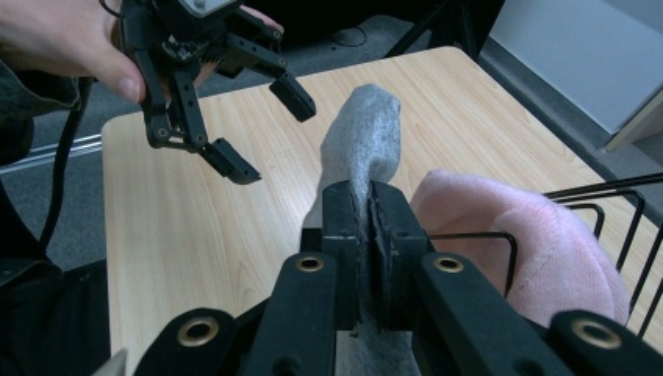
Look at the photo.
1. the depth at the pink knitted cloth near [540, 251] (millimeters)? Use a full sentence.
Seen from the camera, the pink knitted cloth near [540, 251] lies at a depth of 164 mm.
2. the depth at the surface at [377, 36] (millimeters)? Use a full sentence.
Seen from the camera, the surface at [377, 36] lies at a depth of 1699 mm.
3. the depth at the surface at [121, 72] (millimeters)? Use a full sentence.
Seen from the camera, the surface at [121, 72] lies at a depth of 197 mm.
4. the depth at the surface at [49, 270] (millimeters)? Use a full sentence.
Seen from the camera, the surface at [49, 270] lies at a depth of 442 mm.
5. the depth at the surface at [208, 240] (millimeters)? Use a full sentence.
Seen from the camera, the surface at [208, 240] lies at a depth of 370 mm.
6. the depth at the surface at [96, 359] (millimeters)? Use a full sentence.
Seen from the camera, the surface at [96, 359] lies at a depth of 324 mm.
